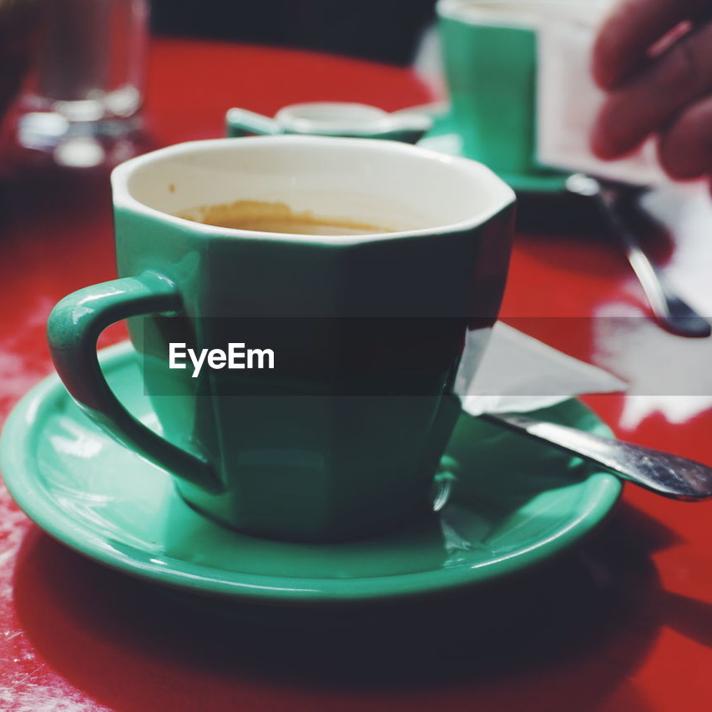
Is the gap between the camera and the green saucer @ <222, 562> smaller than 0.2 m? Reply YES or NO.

NO.

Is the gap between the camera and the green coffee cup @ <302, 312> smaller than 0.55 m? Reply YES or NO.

YES.

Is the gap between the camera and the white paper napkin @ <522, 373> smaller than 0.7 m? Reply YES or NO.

YES.

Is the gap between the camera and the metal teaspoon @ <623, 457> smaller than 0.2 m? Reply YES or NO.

NO.

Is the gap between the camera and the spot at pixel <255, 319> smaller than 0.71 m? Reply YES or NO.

YES.

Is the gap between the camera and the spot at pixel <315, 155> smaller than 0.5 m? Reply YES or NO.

YES.

